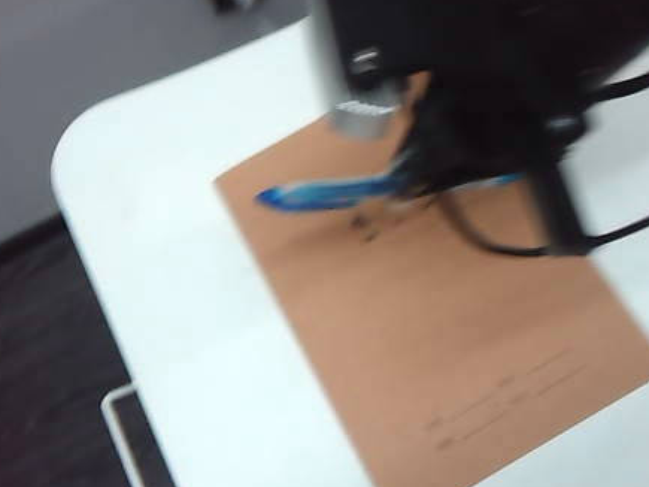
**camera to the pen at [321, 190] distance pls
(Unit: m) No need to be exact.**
It's roughly 0.36m from the lens.

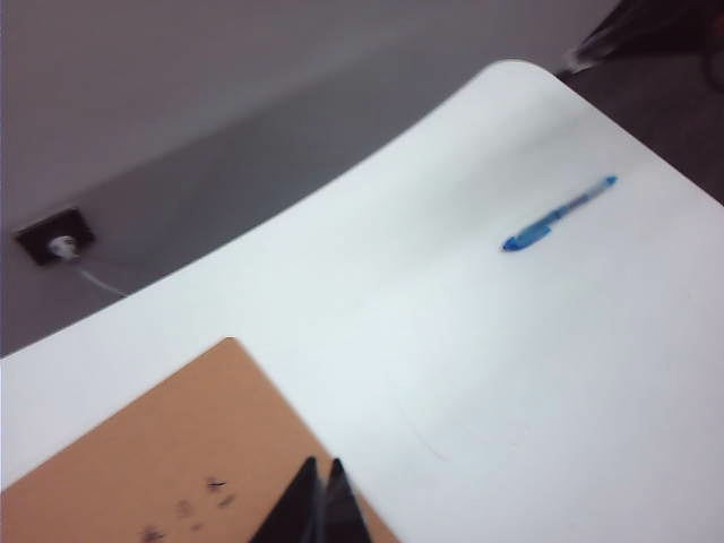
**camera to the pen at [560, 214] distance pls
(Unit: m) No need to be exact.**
It's roughly 0.47m from the lens.

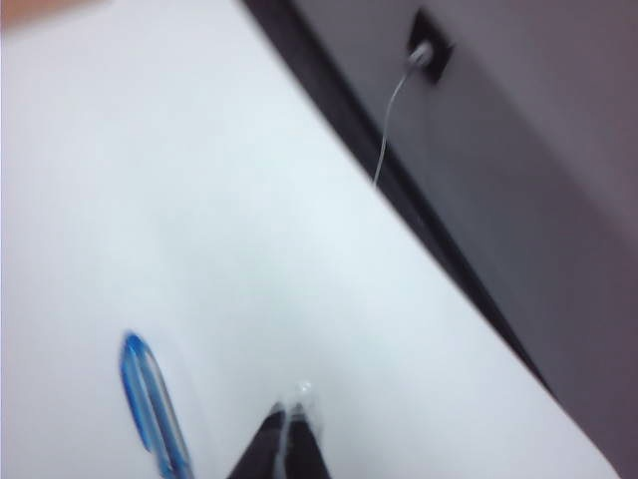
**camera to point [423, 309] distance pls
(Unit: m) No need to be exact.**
It's roughly 0.25m from the lens.

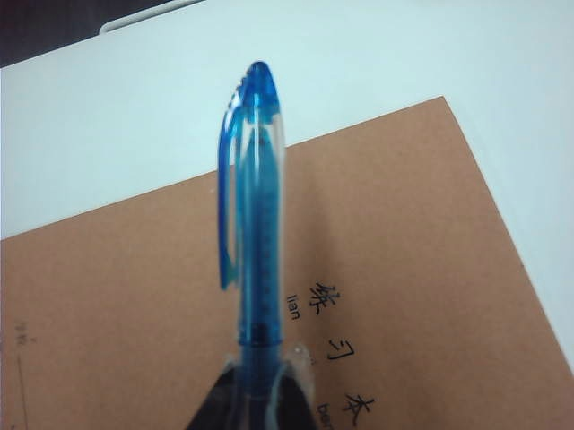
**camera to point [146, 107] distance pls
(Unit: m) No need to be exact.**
It's roughly 0.21m from the lens.

